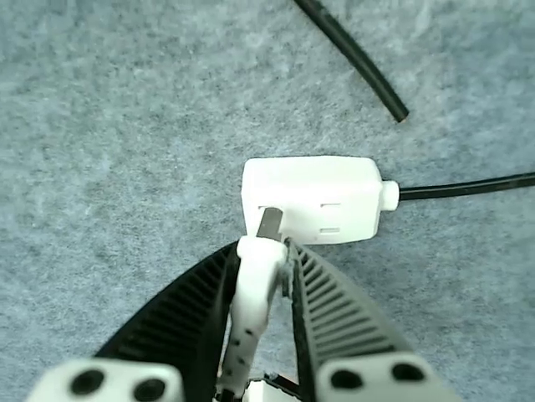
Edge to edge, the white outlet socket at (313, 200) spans 0.033 m.
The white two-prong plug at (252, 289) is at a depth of 0.115 m.
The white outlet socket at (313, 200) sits 0.132 m from the camera.
